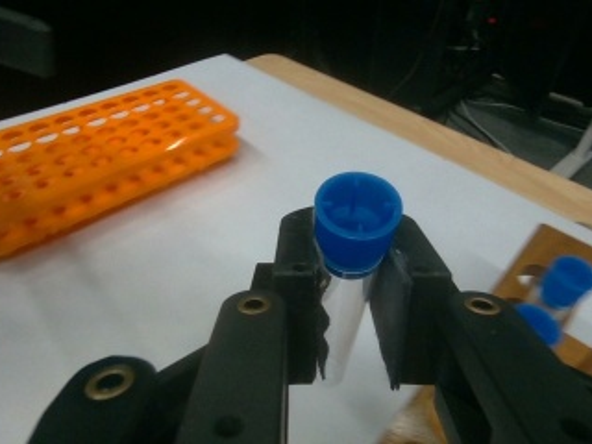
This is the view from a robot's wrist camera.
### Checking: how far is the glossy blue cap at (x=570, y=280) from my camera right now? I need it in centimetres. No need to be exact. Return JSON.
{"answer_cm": 15}

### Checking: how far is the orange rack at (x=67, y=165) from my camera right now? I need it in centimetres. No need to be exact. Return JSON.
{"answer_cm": 33}

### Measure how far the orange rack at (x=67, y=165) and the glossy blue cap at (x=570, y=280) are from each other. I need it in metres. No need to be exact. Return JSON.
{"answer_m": 0.35}

